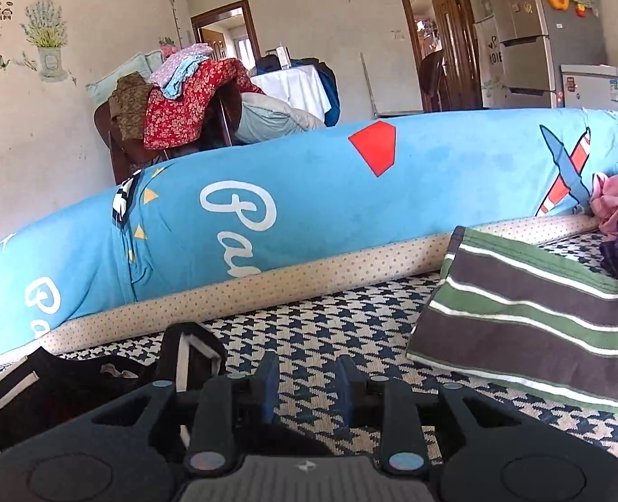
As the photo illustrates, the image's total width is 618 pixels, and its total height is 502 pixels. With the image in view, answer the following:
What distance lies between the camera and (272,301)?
36.2cm

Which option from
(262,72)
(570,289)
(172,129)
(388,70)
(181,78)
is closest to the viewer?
(570,289)

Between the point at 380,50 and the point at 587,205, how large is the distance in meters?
3.684

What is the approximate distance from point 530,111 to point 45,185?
4.678 ft

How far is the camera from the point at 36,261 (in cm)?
36.2

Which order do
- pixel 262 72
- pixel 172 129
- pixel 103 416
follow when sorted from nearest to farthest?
pixel 103 416, pixel 172 129, pixel 262 72

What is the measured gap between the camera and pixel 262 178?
0.371 meters

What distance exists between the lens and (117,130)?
115.8 cm

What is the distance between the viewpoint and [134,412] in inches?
2.77

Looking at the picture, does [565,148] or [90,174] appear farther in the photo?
[90,174]

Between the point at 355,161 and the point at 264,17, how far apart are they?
3.878 m

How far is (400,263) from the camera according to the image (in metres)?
0.361

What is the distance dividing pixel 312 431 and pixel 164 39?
2.636 m

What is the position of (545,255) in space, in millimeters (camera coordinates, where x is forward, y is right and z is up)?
(261, 221, 2)

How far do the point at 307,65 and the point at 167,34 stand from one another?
4.462 ft

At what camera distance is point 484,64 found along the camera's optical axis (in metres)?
2.377

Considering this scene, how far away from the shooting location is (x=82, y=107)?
46.20 inches

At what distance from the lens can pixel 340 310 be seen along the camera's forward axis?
1.106 ft

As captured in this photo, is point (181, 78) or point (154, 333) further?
point (181, 78)

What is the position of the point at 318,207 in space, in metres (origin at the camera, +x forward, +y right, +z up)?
(0.375, 0.011, 0.048)

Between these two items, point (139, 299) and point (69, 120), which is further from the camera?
point (69, 120)

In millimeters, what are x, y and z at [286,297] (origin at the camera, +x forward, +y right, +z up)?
(363, -24, -50)

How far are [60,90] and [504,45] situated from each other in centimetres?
271.2
